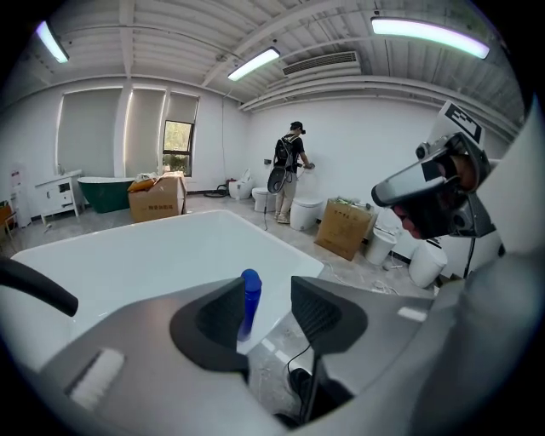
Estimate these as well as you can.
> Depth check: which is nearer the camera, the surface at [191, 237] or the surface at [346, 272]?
the surface at [191, 237]
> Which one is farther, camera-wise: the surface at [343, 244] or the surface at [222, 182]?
the surface at [222, 182]
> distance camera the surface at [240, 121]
10.7 feet
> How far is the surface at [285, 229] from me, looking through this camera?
6.8 feet
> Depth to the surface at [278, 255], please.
1.9 feet
